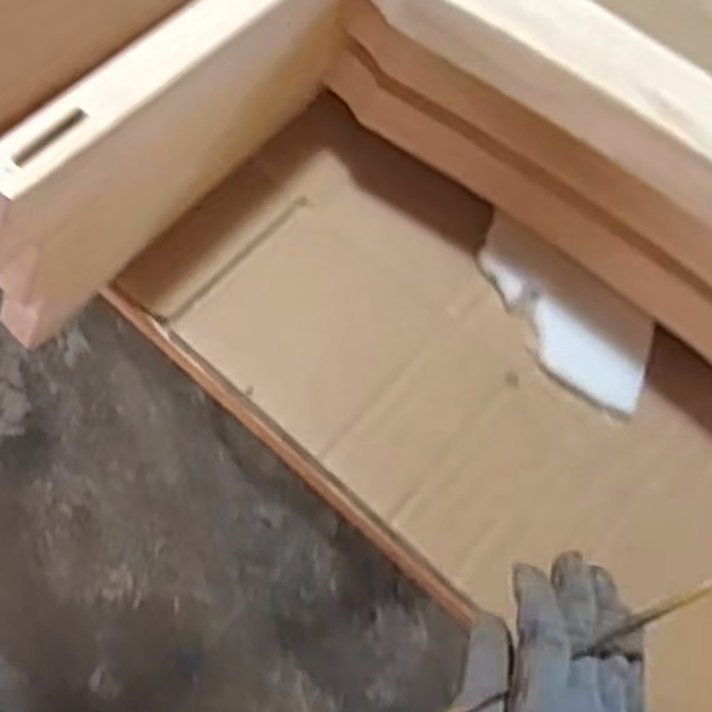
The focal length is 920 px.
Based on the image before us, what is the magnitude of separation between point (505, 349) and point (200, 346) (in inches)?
8.21

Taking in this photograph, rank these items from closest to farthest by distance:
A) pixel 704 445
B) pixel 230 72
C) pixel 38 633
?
pixel 230 72 → pixel 704 445 → pixel 38 633

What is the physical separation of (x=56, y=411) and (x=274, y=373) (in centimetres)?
86.4

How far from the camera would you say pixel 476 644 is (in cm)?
48.9

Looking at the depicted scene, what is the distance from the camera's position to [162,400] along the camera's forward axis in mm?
1415

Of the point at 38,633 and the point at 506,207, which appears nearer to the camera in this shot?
the point at 506,207

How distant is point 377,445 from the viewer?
2.027 feet

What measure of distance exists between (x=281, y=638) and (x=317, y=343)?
2.676ft

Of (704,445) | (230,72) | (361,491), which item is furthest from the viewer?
(704,445)

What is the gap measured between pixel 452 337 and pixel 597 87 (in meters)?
0.188

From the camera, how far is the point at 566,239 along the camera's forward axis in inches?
26.90

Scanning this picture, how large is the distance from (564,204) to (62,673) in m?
0.958

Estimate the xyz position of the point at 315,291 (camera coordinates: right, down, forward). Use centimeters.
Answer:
(-3.1, -4.7, 65.9)

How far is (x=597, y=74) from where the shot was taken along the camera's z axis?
1.851ft

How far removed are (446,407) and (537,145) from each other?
0.611 feet

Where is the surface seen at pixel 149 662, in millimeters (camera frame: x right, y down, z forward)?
(-290, 421, 1283)

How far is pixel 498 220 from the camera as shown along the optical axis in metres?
0.698

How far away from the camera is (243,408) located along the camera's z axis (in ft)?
2.020

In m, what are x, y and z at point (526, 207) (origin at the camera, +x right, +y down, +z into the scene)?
(0.115, -0.107, 0.687)

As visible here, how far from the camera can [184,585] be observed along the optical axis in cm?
132.8

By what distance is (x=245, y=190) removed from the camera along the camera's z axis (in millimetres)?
673

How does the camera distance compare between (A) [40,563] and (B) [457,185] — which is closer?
(B) [457,185]

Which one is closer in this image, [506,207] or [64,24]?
[64,24]
